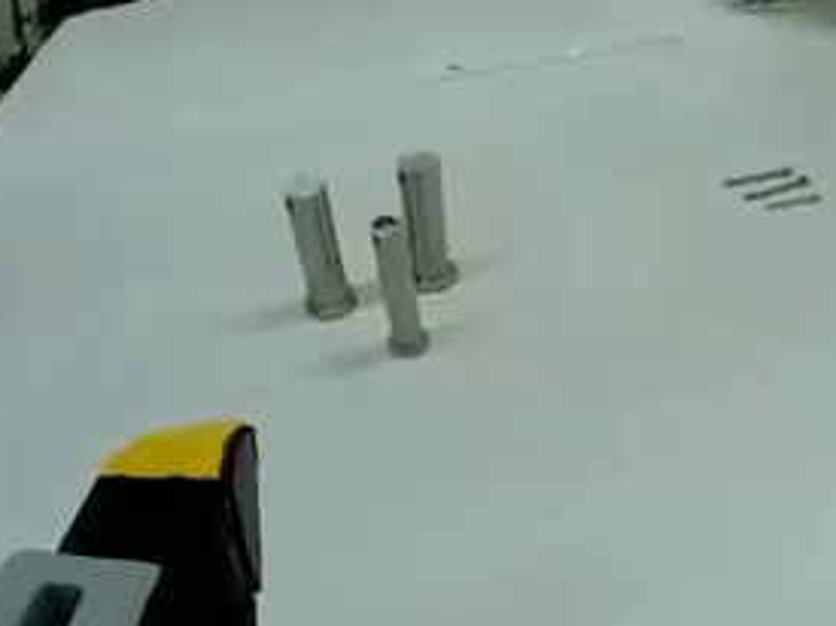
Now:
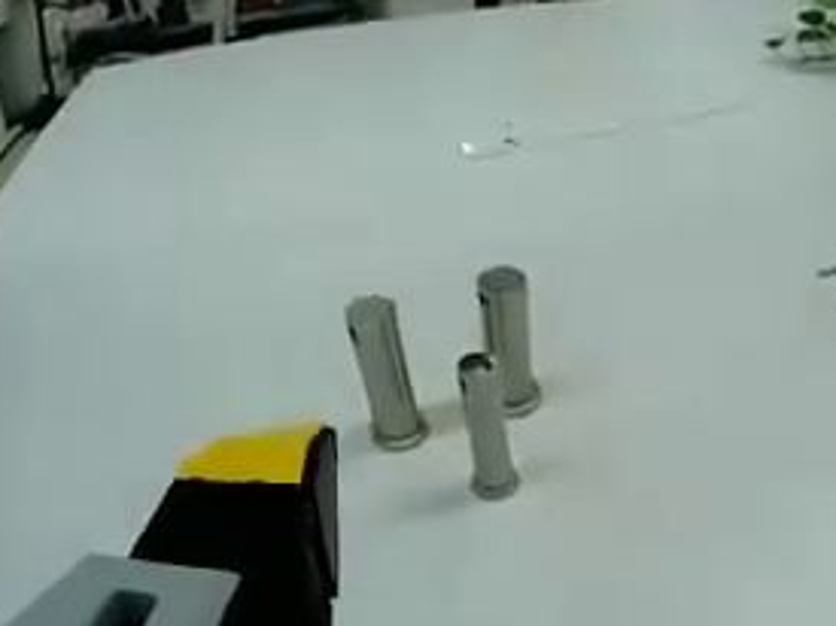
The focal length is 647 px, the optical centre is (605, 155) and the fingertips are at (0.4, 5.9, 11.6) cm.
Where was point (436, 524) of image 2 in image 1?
[357, 378]
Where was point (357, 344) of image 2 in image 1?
[293, 221]
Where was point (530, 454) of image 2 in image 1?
[443, 321]
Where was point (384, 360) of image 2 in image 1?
[317, 235]
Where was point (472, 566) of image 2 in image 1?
[388, 414]
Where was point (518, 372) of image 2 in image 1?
[436, 251]
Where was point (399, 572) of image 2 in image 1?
[322, 418]
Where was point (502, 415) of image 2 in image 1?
[413, 281]
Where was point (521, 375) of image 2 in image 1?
[439, 254]
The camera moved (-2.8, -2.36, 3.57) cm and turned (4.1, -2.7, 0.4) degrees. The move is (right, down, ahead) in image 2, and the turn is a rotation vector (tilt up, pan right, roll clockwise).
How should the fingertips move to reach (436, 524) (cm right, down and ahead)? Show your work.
Same point in image 1: (357, 378)
Lens distortion: too large to triangulate
Estimated depth ~ 20.0 cm
Right of the camera ~ -6.1 cm
Down from the camera ~ 13.3 cm
Offset = (right, down, depth) - fingertips = (-6.1, 13.3, 20.0) - (0.4, 5.9, 11.6) = (-6.5, 7.4, 8.4) cm
If I closed now, would that point be between the fingertips? no
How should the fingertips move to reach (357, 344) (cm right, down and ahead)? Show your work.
Same point in image 1: (293, 221)
Lens distortion: too large to triangulate
Estimated depth ~ 21.5 cm
Right of the camera ~ -9.0 cm
Down from the camera ~ 6.9 cm
Offset = (right, down, depth) - fingertips = (-9.0, 6.9, 21.5) - (0.4, 5.9, 11.6) = (-9.4, 1.0, 9.9) cm
If I closed now, would that point be between the fingertips? no
